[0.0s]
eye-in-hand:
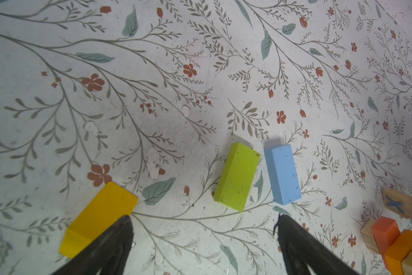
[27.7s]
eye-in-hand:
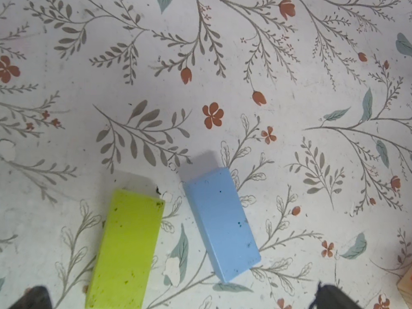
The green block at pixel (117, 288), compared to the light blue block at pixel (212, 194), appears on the left side in the image.
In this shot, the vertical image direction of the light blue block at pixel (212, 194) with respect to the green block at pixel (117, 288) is up.
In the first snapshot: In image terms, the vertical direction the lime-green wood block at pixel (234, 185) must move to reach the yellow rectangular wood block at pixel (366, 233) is down.
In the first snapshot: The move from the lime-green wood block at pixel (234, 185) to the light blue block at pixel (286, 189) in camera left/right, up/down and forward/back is 6.3 cm to the right, 1.0 cm down and 2.0 cm forward.
